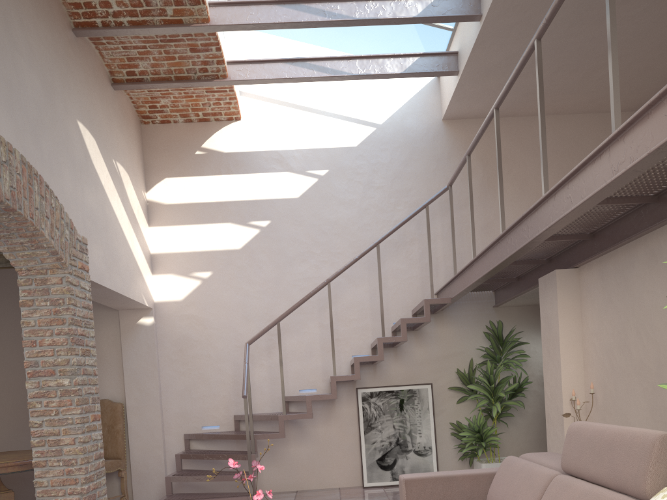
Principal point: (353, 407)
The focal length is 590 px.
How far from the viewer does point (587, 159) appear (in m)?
2.88

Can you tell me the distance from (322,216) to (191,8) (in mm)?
2490

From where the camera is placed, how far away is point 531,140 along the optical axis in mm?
7011

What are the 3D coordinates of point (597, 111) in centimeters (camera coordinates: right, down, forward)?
(288, -351, 697)

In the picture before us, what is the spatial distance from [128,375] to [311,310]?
2.24 m

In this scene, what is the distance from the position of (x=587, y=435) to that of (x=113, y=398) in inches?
226

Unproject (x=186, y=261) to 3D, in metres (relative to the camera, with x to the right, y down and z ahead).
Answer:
(-1.95, -1.71, 6.88)

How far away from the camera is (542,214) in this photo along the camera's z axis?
3.57 m

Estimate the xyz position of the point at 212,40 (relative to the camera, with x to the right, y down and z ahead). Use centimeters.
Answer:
(-130, -340, 546)

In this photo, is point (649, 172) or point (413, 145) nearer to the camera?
point (649, 172)

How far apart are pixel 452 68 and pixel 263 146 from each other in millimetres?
2265

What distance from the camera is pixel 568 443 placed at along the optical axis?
2.84 m

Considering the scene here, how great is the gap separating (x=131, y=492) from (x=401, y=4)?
5.71 metres

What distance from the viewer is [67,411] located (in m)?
4.59

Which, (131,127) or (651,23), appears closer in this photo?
(651,23)

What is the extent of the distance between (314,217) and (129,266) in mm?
2182

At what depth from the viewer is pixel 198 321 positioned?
22.7ft

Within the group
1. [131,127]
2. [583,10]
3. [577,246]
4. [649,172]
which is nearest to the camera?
[649,172]

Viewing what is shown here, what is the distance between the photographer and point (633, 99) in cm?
673

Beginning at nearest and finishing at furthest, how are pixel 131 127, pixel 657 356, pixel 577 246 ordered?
pixel 657 356, pixel 577 246, pixel 131 127

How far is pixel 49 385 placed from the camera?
4.58m

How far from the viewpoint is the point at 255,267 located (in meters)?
6.92
